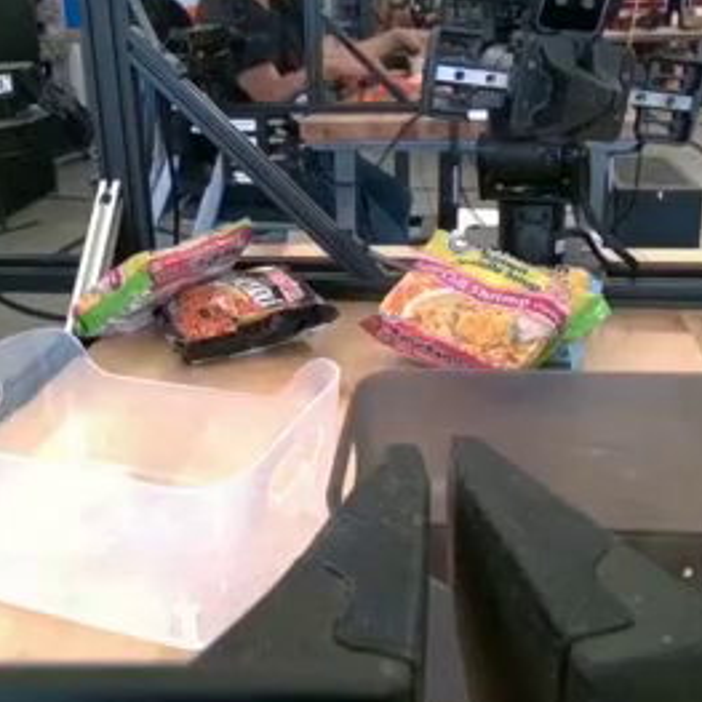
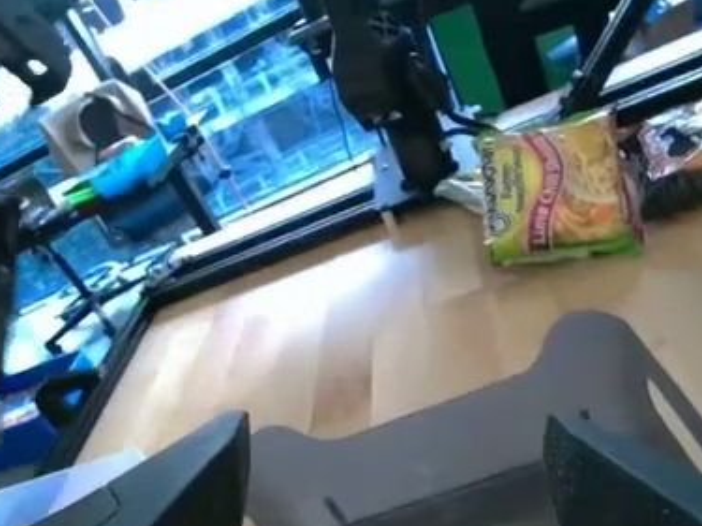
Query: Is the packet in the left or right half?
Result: Right.
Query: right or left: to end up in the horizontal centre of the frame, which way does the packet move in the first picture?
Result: Right.
